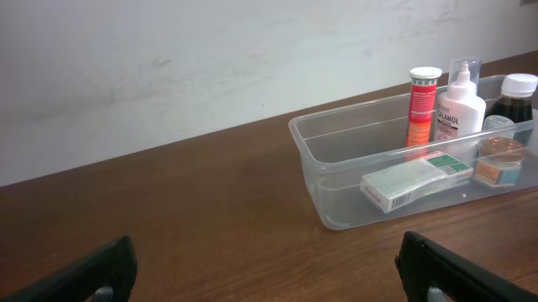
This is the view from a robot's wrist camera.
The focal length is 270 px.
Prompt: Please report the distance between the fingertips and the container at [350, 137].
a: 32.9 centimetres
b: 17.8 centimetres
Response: a: 32.9 centimetres

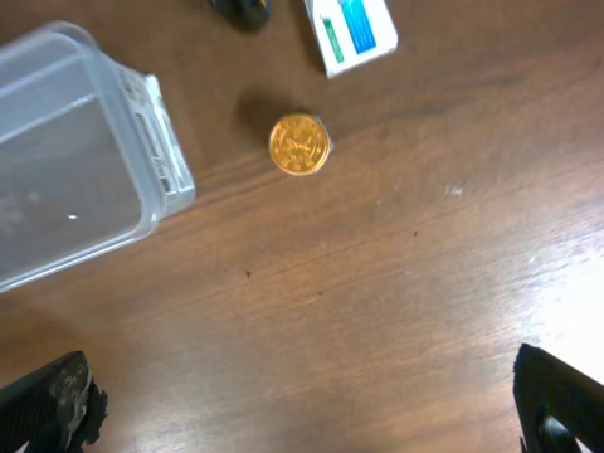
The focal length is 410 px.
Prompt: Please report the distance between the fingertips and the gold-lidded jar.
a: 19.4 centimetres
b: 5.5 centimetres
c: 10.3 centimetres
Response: a: 19.4 centimetres

